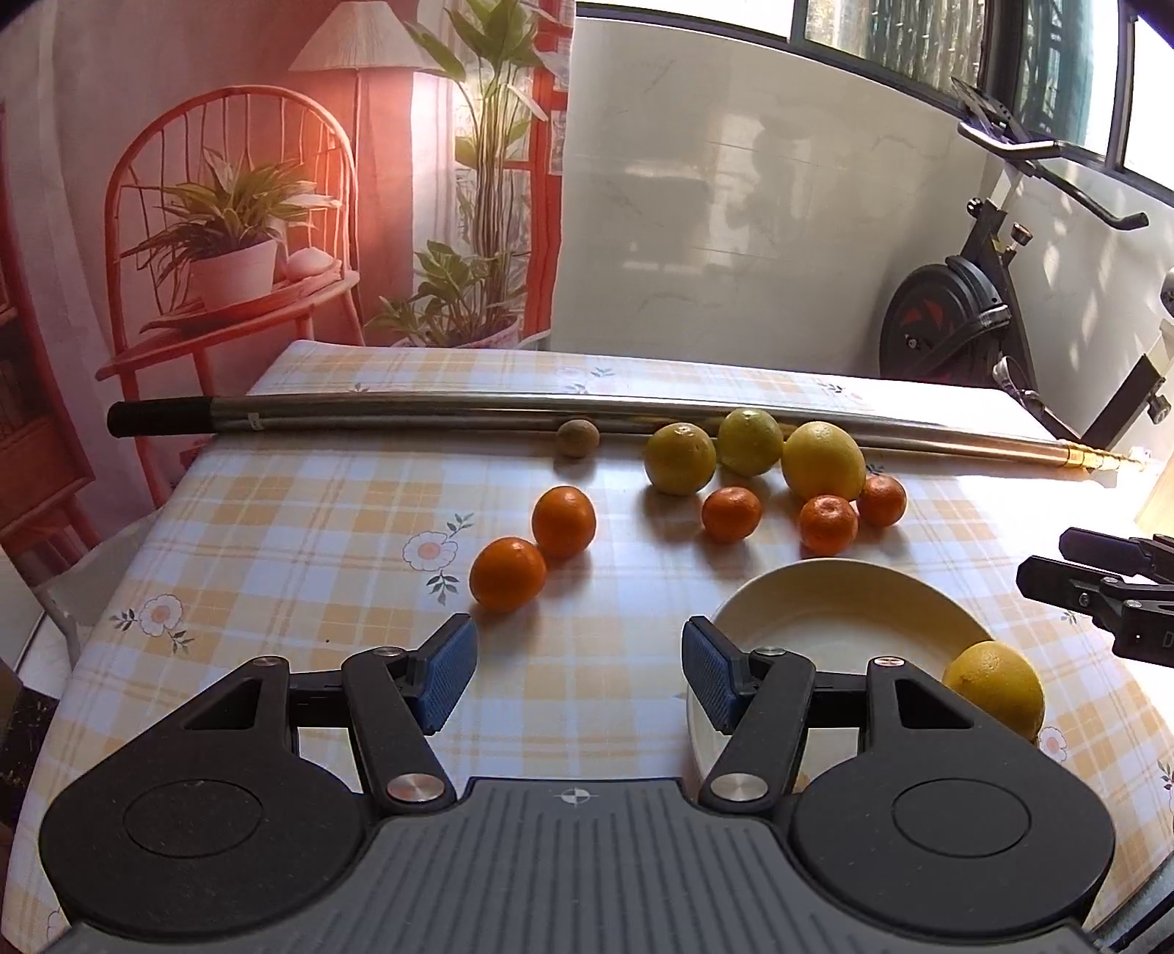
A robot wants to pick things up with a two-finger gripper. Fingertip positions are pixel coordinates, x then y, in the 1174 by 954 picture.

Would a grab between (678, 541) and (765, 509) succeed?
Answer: Yes

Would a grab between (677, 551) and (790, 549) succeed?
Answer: No

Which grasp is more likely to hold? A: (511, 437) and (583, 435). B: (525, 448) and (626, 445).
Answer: B

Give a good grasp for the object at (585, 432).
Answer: [[547, 451], [605, 447]]

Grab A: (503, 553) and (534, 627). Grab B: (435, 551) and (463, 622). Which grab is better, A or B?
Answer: A

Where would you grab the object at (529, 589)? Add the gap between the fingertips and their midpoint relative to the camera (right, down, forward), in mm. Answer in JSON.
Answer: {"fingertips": [[453, 613], [557, 567]], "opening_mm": 61, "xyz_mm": [-35, 47, 274]}

